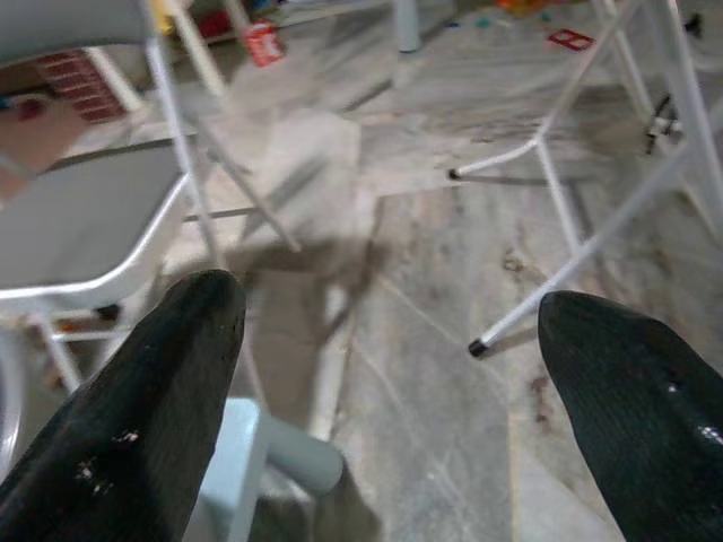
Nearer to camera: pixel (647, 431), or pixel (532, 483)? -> pixel (647, 431)
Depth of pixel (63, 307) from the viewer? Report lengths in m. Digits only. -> 0.615
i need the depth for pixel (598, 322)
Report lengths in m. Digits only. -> 0.082
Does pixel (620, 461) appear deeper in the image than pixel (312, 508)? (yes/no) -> no
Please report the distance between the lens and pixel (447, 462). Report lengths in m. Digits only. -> 0.742
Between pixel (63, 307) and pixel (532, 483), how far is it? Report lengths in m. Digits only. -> 0.720
